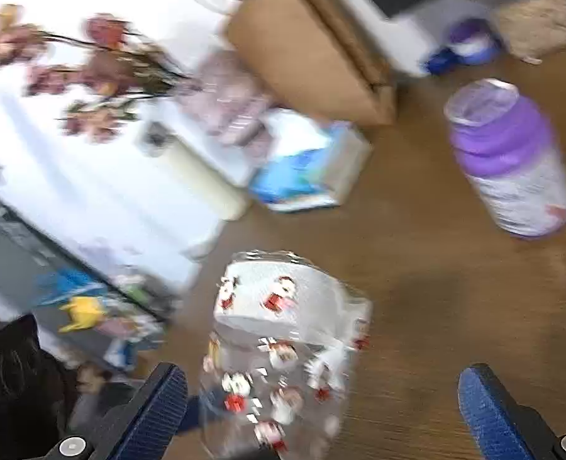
> Report the depth value at the purple-capped bottle at (x=515, y=159). Use millimetres.
187 millimeters
> How far apart, point to point, are point (x=504, y=11) and point (x=117, y=323)? Use millimetres.
2285 millimeters
> Say the depth of point (x=504, y=11). Use millimetres.
319 millimeters
> Judge whether point (x=399, y=448) lies more than 300 millimeters away from the camera.
Nope
> Please tell me the depth of point (x=0, y=240) as seen from the camera. Use millimetres.
2177 millimeters
> I'm wondering how far point (x=298, y=303) is from the purple-capped bottle at (x=515, y=159). Use millimetres.
144 millimeters
> I need to know which of point (x=117, y=323) and point (x=298, y=303) is farther from the camera.
Point (x=117, y=323)
> Say the depth of point (x=291, y=374). Use millimetres.
156 millimeters
